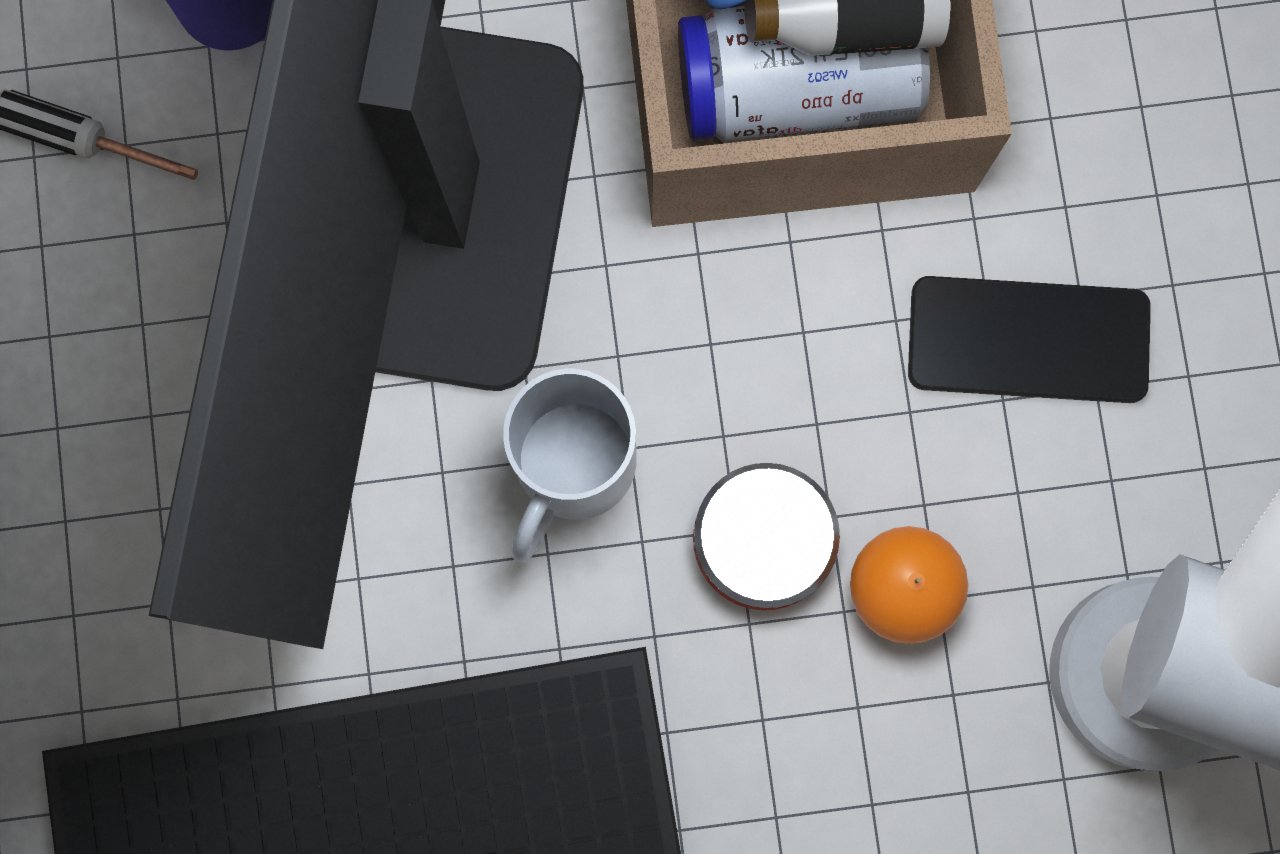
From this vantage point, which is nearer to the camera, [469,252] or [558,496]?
[558,496]

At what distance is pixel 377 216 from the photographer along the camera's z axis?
1000 mm

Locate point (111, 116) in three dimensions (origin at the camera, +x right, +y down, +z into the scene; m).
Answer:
(-0.328, -0.193, 1.184)

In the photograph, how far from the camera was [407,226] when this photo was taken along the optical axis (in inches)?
45.78

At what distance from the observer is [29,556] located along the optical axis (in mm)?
1143

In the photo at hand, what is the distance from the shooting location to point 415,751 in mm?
1111

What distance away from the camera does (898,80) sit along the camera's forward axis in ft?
3.639

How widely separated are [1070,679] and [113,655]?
22.13 inches

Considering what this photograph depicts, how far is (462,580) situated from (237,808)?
7.27 inches

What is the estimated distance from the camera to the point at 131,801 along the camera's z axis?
1.105m

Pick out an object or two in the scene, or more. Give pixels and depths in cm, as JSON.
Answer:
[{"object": "monitor", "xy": [327, 278], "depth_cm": 89.7}, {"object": "keyboard", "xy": [390, 773], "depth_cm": 111.0}]

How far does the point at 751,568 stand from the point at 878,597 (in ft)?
0.249

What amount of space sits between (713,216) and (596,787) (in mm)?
349

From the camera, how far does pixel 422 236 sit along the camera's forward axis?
114.6 centimetres

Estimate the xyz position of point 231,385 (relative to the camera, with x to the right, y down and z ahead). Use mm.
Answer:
(-160, -16, 745)

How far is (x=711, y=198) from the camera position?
112.2 cm

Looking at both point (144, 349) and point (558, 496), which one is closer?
point (558, 496)
